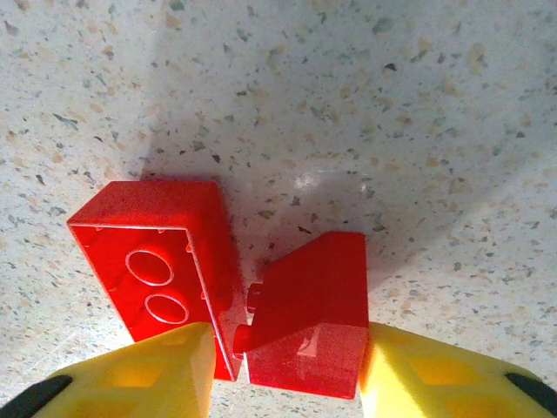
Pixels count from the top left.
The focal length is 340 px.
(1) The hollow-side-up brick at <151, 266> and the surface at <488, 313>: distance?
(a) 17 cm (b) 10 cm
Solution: b
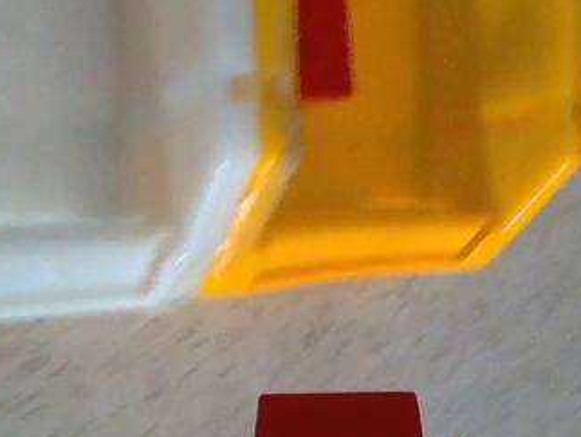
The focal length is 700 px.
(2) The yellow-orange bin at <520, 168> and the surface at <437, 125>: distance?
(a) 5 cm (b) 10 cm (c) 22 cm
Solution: a
